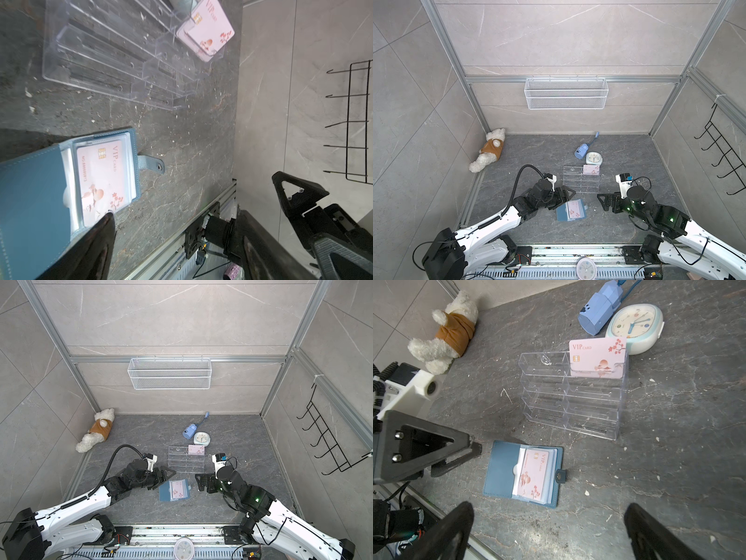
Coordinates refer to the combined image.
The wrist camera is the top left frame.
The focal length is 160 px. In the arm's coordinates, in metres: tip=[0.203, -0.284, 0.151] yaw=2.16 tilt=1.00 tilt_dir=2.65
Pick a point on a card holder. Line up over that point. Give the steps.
Card holder: pixel (26, 198)
Going straight down, the gripper lands at: (77, 179)
Offset right in the image ≈ -0.042 m
Offset up in the image ≈ -0.004 m
Image right, in the arm's axes = (cos(yaw), sin(yaw)) = (cos(2.16), sin(2.16)) = (-0.556, 0.831)
Image up, in the arm's axes = (-sin(yaw), cos(yaw)) = (-0.831, -0.556)
Move = offset right · image right + offset up · image up = -0.042 · (-0.556, 0.831) + (-0.004) · (-0.831, -0.556) = (0.027, -0.033) m
New position = tip + move = (0.203, -0.284) + (0.027, -0.033) = (0.230, -0.317) m
Distance to move = √(0.027² + (-0.033)²) = 0.043 m
Lined up before the move (within 0.02 m)? 0.043 ≥ 0.02, so no
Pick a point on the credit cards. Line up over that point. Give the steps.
Credit cards: pixel (103, 179)
Going straight down, the gripper lands at: (77, 179)
Offset right in the image ≈ 0.029 m
Offset up in the image ≈ -0.009 m
Image right, in the arm's axes = (cos(yaw), sin(yaw)) = (cos(2.16), sin(2.16)) = (-0.556, 0.831)
Image up, in the arm's axes = (-sin(yaw), cos(yaw)) = (-0.831, -0.556)
Move = offset right · image right + offset up · image up = 0.029 · (-0.556, 0.831) + (-0.009) · (-0.831, -0.556) = (-0.009, 0.029) m
New position = tip + move = (0.203, -0.284) + (-0.009, 0.029) = (0.194, -0.255) m
Distance to move = √((-0.009)² + 0.029²) = 0.030 m
Lined up before the move (within 0.02 m)? 0.030 ≥ 0.02, so no
